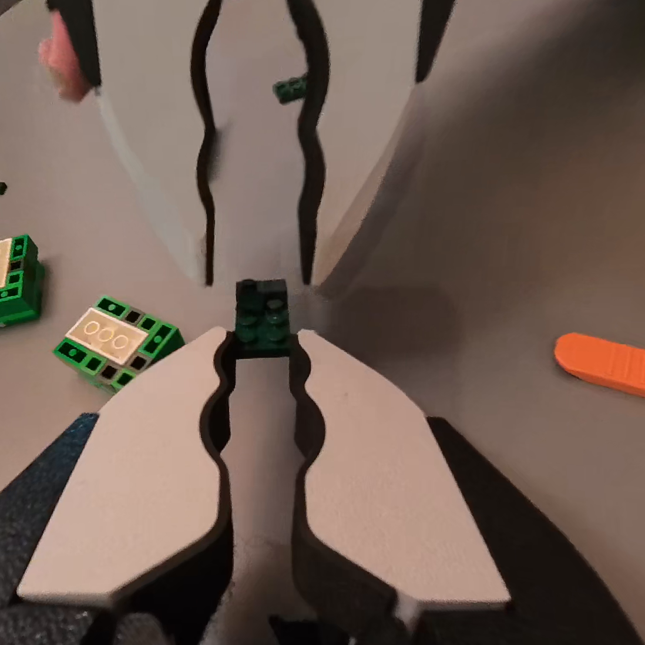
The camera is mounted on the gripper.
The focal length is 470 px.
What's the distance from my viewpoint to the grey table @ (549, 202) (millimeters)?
225 millimeters
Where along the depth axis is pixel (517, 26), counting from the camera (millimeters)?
311 millimeters
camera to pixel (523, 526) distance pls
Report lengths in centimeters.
7.5 centimeters
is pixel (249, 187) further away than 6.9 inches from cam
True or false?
true
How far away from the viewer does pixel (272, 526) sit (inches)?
5.8 inches
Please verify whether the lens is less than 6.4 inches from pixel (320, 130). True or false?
true
